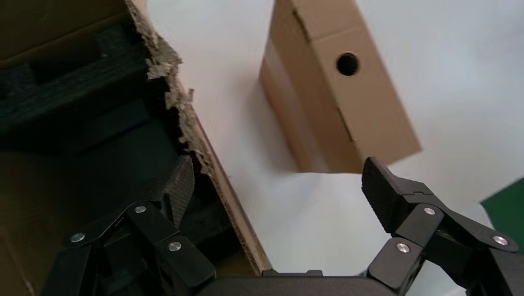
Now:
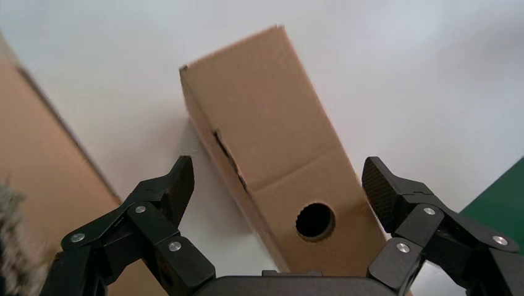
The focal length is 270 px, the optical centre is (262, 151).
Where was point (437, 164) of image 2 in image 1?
[483, 133]
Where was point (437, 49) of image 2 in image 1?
[485, 25]
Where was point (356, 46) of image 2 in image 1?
[403, 20]
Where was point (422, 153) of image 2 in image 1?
[467, 121]
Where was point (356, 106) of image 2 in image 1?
[401, 71]
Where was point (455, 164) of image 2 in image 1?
[504, 136]
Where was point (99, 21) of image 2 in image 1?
out of view
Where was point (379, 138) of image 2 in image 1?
[423, 101]
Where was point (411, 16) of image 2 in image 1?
out of view
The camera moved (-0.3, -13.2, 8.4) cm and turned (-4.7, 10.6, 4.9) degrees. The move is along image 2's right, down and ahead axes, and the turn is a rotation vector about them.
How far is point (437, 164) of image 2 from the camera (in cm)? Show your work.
Match in image 1: (483, 133)
Lens distortion: small
With the camera's turn undone = (483, 133) rotated by (4.7, -10.6, -4.9) degrees = (409, 99)
Parallax in y = 99 − 164 = -65 px
Pixels from centre = 99 − 151 = -52 px
Depth = (focal length × move down − pixels from centre × move ahead) ÷ parallax = (270 × (-13.2) − (-52) × 8.4) ÷ (-65) = (-3564 − (-436.8)) ÷ (-65) = -3127.2 ÷ (-65) = 48.1 cm
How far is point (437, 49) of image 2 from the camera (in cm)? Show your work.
Match in image 1: (485, 25)
Lens distortion: small
With the camera's turn undone = (485, 25) rotated by (4.7, -10.6, -4.9) degrees = (408, -1)
Parallax in y = -1 − 49 = -50 px
Pixels from centre = -1 − 151 = -152 px
Depth = (focal length × move down − pixels from centre × move ahead) ÷ parallax = (270 × (-13.2) − (-152) × 8.4) ÷ (-50) = (-3564 − (-1276.8)) ÷ (-50) = -2287.2 ÷ (-50) = 45.7 cm
